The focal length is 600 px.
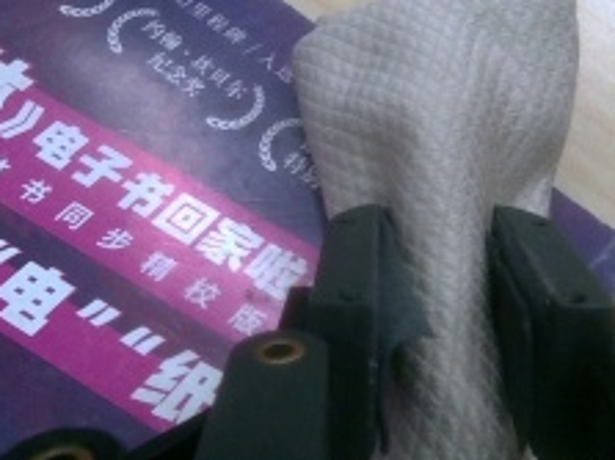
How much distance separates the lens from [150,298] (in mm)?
114

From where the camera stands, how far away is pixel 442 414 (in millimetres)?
80

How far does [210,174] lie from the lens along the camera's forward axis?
0.125m

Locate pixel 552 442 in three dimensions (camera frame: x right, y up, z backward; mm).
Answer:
(30, -26, -71)

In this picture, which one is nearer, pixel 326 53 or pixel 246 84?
pixel 326 53

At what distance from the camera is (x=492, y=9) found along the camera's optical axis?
0.102m

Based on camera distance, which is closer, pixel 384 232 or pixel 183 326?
pixel 384 232

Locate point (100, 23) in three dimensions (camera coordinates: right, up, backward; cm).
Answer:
(-4.6, 4.7, -13.9)

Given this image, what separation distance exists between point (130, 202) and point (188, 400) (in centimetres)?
4.0

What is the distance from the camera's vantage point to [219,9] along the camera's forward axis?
5.60 inches

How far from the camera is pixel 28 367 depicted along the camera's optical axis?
109 mm

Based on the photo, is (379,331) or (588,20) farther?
(588,20)

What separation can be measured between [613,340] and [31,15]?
13.6 centimetres

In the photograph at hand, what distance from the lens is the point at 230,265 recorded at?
0.117 meters

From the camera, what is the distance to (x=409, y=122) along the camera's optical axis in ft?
0.308

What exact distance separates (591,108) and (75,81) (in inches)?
4.73

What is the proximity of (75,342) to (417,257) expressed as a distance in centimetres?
6.3

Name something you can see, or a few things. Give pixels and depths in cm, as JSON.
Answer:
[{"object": "folded white cloth", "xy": [445, 144], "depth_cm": 9.1}]
